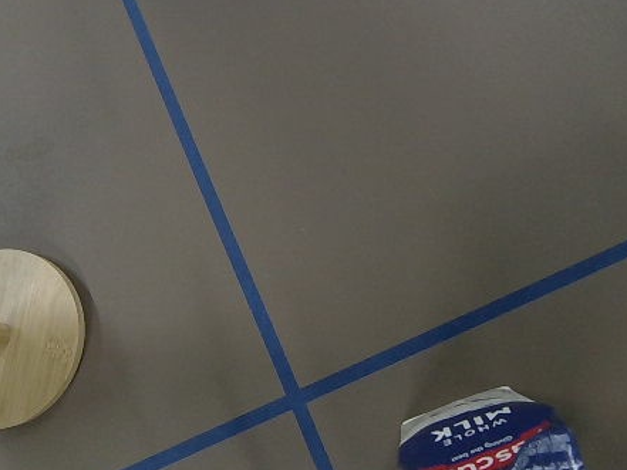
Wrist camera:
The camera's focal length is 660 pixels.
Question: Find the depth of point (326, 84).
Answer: about 0.482 m

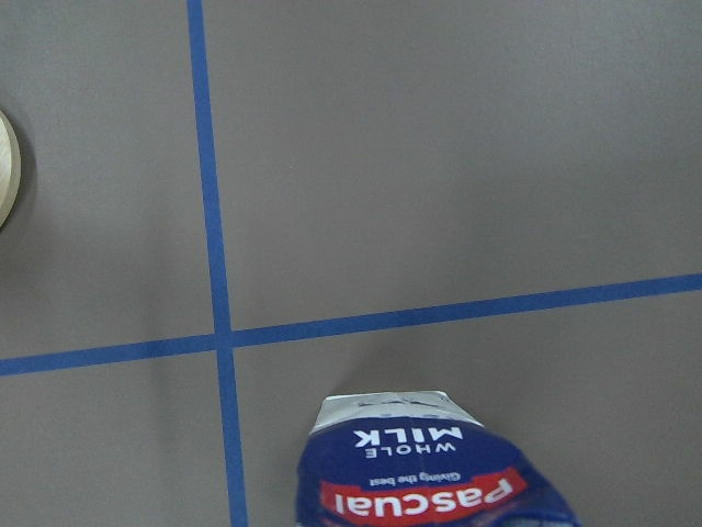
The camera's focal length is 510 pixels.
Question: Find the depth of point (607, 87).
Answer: about 0.331 m

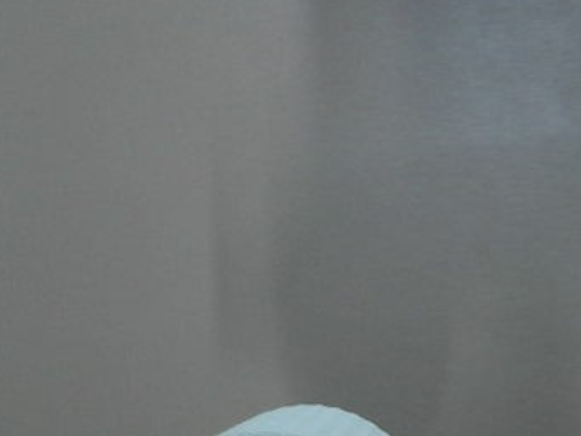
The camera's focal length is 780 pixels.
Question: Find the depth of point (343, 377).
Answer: about 0.360 m

